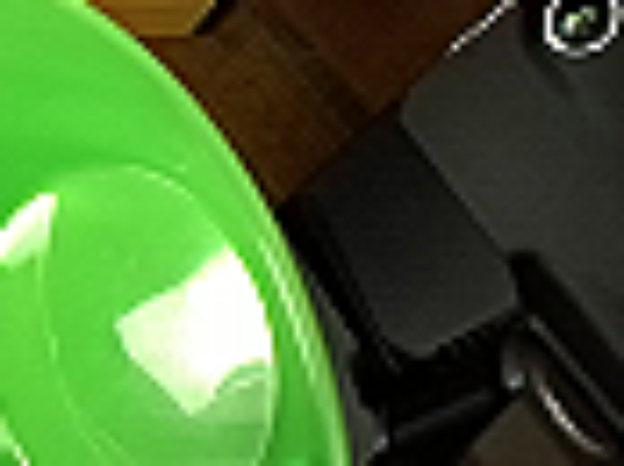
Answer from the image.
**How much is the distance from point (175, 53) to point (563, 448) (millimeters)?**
Just about 847 mm.

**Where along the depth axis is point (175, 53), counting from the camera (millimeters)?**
Maybe 1093 mm.

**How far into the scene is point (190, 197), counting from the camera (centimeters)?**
Depth: 16.9 cm.

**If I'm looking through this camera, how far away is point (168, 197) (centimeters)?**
That's 17.2 cm.

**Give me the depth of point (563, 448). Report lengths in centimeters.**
Close to 53.3 cm.

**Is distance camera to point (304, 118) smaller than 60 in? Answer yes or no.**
Yes

